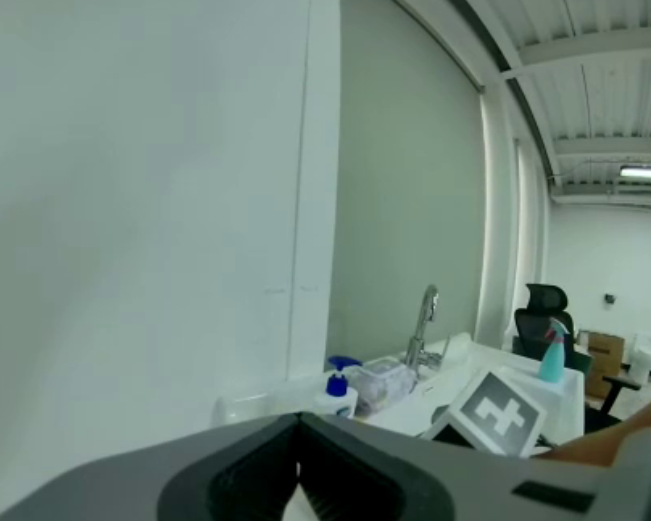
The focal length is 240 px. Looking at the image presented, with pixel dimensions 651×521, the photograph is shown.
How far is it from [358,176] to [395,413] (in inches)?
28.41

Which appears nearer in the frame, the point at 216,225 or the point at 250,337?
the point at 216,225

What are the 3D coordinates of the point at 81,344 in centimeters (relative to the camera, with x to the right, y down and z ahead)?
(-36.2, 11.3, 24.4)

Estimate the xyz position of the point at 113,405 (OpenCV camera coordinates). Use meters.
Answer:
(-0.342, 0.226, 0.262)

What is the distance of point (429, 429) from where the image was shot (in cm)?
13.9

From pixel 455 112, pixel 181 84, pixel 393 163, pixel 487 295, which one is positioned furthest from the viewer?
pixel 487 295

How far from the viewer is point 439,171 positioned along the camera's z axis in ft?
3.853

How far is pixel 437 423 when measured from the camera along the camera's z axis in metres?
0.135

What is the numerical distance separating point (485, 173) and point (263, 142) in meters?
1.819

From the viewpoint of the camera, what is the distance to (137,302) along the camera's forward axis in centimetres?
30.3

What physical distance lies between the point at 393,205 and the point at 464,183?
0.756m

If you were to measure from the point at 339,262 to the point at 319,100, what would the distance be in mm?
463

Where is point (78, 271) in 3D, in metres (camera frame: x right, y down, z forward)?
(-0.352, 0.003, 0.249)

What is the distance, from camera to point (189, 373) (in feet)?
1.135

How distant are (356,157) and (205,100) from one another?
0.559 meters

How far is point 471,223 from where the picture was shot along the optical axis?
1.452 metres

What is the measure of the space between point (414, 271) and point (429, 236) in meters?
0.197

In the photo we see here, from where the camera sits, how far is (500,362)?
0.766m

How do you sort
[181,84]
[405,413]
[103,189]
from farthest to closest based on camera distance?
[405,413]
[181,84]
[103,189]

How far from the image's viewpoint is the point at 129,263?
0.297m

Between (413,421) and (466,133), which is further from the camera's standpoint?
(466,133)

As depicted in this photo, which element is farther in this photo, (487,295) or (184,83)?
(487,295)

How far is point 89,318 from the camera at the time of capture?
255mm
